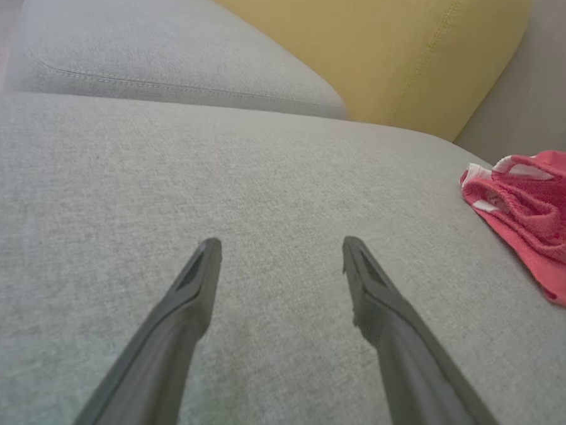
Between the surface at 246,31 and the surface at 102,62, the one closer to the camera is the surface at 102,62.
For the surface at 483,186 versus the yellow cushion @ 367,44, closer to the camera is the surface at 483,186.
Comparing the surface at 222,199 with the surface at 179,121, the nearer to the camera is the surface at 222,199.
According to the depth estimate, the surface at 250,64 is 21 inches from the camera.
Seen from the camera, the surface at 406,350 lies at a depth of 3 inches.
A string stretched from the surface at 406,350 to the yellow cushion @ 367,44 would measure 28 inches.
